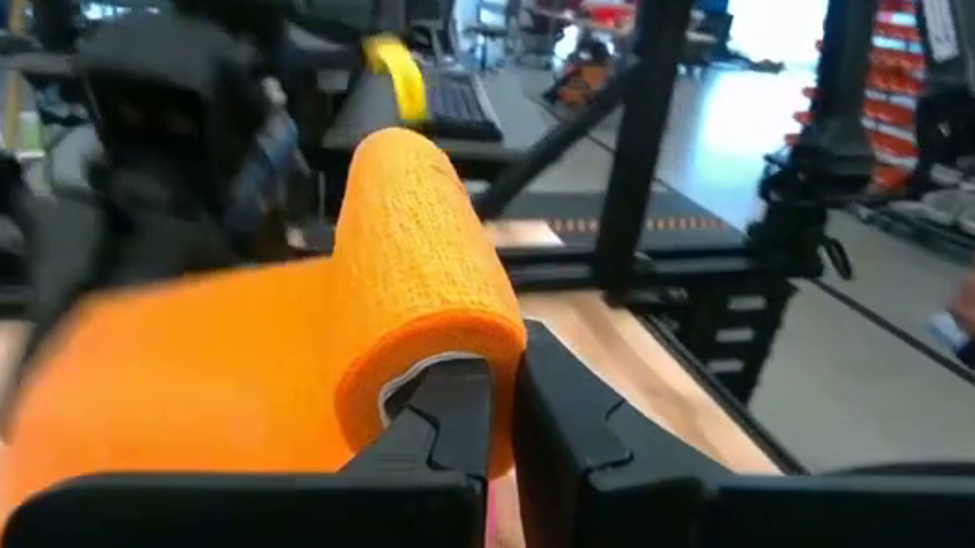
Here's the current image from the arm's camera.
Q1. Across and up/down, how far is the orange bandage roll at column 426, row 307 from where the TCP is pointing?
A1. left by 1.2 centimeters / up by 1.6 centimeters

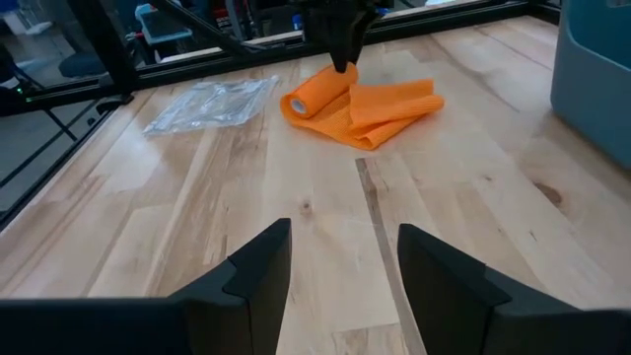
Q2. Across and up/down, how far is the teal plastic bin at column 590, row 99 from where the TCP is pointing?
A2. right by 20.9 centimeters / up by 2.6 centimeters

